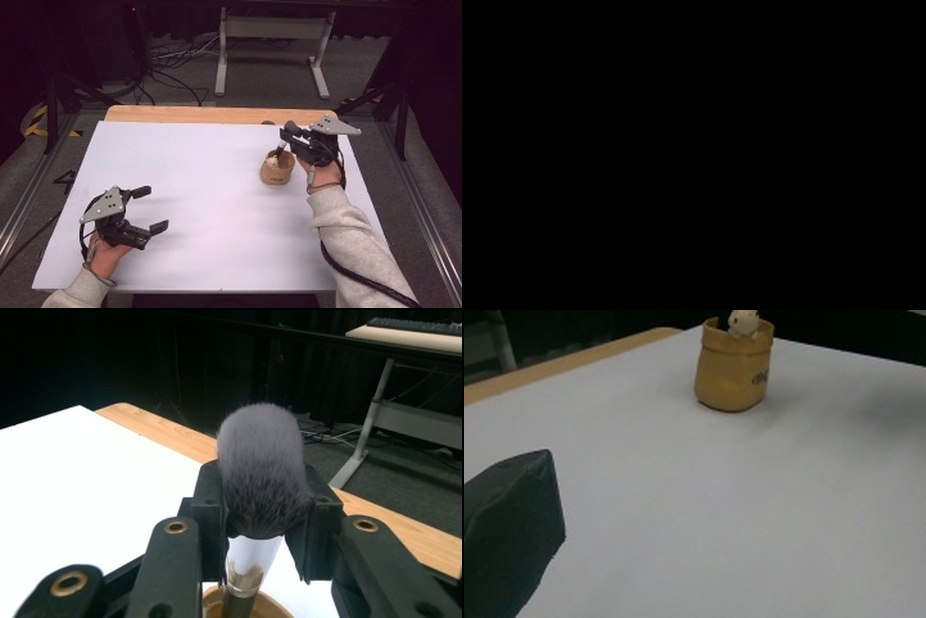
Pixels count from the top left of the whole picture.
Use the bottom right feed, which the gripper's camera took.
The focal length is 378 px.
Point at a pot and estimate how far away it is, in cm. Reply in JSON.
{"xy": [732, 364], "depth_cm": 36.5}
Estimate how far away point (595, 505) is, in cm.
26.3
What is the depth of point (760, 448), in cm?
33.8
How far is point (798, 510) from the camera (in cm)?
26.9
